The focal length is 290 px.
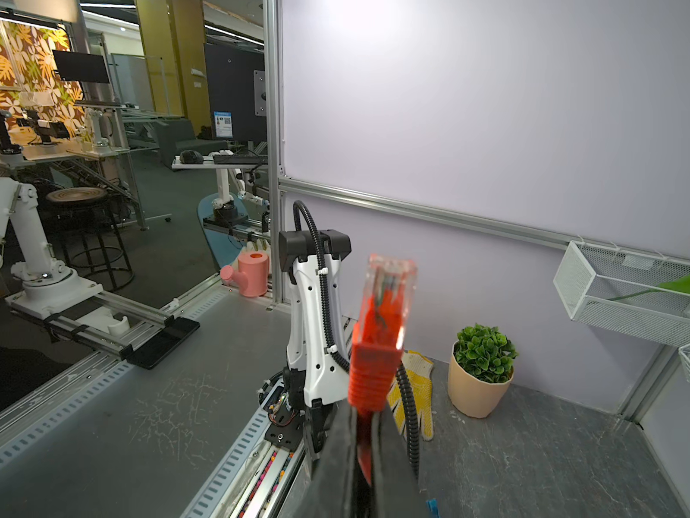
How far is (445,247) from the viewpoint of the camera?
0.730m

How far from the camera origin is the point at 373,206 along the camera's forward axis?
74.1cm

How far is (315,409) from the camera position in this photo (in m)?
0.360

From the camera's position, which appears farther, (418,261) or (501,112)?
(418,261)

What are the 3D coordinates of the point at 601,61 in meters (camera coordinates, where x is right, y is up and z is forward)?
(0.474, 0.341, 0.498)

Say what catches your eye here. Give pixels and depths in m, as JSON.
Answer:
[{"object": "plug", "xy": [384, 309], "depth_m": 0.072}]

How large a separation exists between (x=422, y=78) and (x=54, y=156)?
9.545 feet

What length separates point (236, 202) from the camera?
4.751 feet

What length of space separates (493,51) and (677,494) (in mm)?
899

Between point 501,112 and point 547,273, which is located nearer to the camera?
point 501,112

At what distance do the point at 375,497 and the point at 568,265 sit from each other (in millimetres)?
708

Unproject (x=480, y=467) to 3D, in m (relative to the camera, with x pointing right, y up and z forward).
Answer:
(0.273, -0.390, 0.580)

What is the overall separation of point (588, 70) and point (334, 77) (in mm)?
514

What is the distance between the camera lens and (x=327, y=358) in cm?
37.8

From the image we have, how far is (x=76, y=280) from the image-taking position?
0.893 metres

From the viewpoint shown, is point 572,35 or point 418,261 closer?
point 572,35

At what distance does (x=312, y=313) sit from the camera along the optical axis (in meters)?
0.390

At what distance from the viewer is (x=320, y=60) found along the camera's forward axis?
67.9 centimetres
